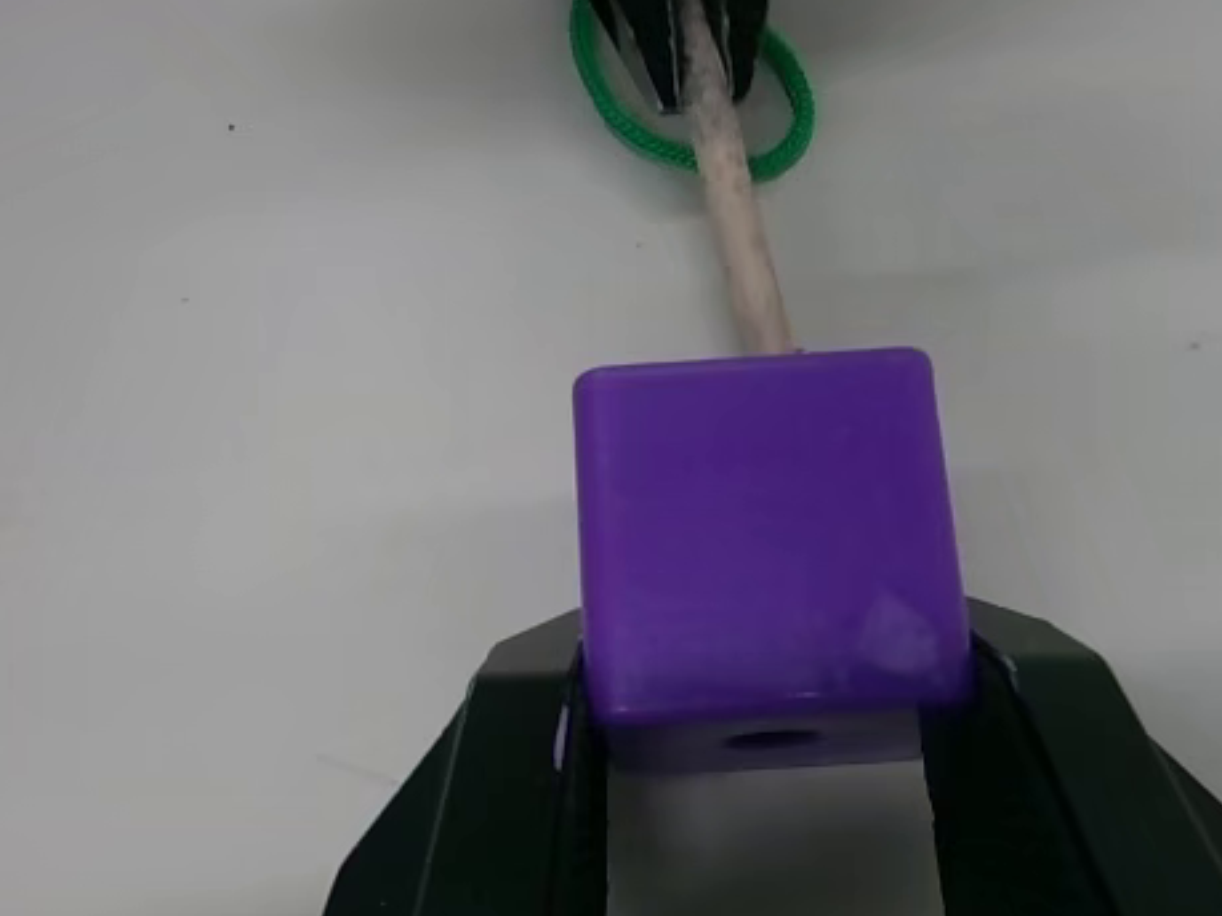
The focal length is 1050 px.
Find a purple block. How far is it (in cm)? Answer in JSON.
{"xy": [773, 597], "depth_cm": 7.6}
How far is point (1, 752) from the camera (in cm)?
10.0
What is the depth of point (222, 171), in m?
0.122
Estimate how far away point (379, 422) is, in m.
0.111
